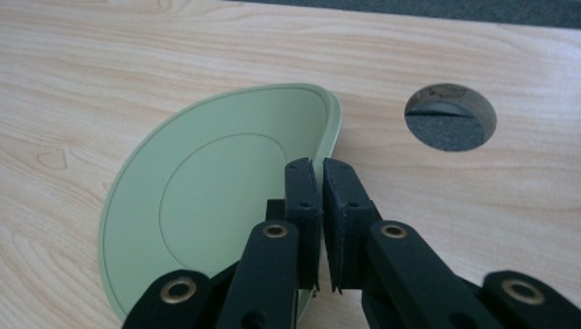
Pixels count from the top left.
For this image, is the camera closer to the surface at [251, 103] or not, when compared with the wooden table at [136, 62]?
Yes.

What distance separates the surface at [145, 195] from the camera in mm? Just the number.
180

What's the distance from my viewpoint to the surface at [203, 148] in mm? Just the number.
190

i need the depth for the surface at [196, 167]
[mm] Just the number.
185

So how far away from us is the surface at [208, 89] in this picture in mm? Just the number.
219

